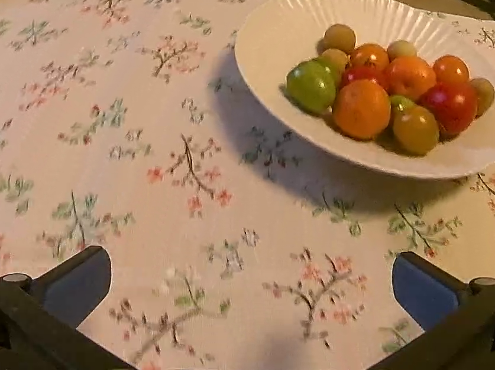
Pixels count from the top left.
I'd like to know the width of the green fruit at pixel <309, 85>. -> Approximately 3.2 cm
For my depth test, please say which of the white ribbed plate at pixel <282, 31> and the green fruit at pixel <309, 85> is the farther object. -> The white ribbed plate
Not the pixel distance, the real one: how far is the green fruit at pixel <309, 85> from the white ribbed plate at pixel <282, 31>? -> Approximately 8.3 cm
